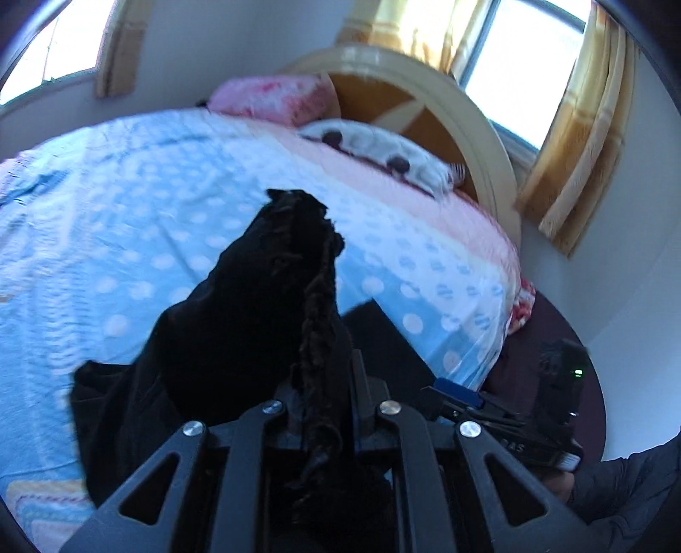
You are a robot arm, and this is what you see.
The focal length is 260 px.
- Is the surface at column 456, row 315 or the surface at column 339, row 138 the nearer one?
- The surface at column 456, row 315.
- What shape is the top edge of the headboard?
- It is a rounded arch.
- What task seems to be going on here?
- A black garment or cloth seems to be being handled over the bed, perhaps to fold or tidy it.
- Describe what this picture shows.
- A black gripper is in front of a bed with light blue dotted bedding and two pillows, with black fabric at the gripper, curtained windows behind, and another black device held at the right.
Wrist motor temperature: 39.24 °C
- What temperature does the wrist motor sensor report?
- 39.24 °C
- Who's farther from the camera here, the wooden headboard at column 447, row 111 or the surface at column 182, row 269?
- The wooden headboard at column 447, row 111.
